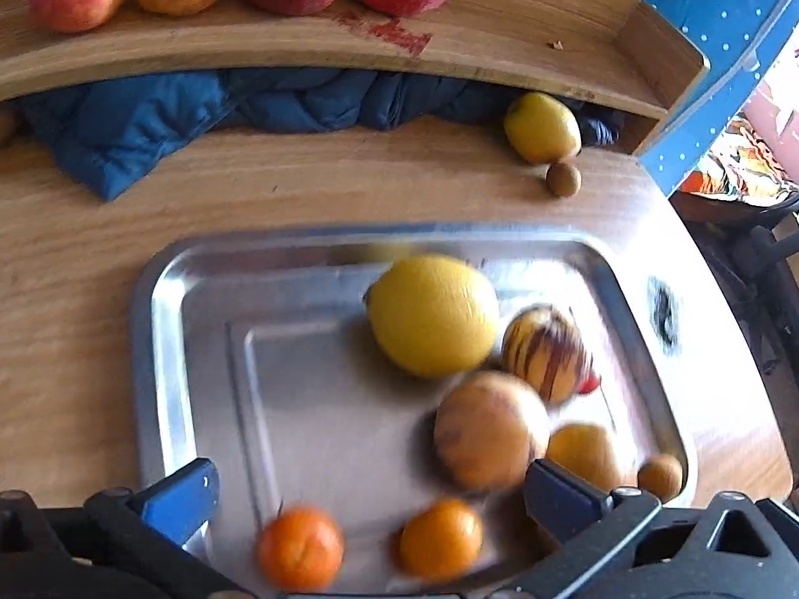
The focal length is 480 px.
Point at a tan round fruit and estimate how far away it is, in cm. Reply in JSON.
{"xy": [491, 430], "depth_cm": 18.7}
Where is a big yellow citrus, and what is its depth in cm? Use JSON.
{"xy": [433, 313], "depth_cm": 20.2}
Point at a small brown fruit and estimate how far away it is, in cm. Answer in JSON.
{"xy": [660, 475], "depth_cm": 23.1}
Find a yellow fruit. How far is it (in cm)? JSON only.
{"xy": [541, 127], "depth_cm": 31.1}
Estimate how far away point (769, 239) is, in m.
1.12
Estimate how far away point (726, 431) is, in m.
0.28
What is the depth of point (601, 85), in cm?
32.4
